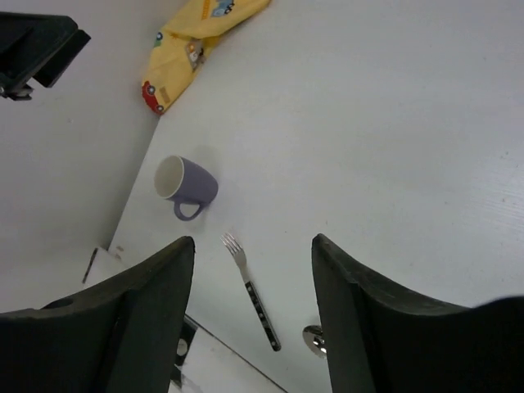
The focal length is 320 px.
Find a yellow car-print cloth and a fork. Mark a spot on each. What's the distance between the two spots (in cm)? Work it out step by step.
Yellow car-print cloth: pixel (184, 42), depth ≈ 73.8 cm
Fork: pixel (230, 241), depth ≈ 59.3 cm
Gap in the image plane ≈ 45.3 cm
Depth gap = 73.8 − 59.3 = 14.5 cm
Total distance = √(gap in the image plane² + depth gap²) = √(45.3² + 14.5²) = 47.6 cm
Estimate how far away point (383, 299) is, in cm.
7.4
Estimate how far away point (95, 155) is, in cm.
74.5
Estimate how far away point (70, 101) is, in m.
0.677
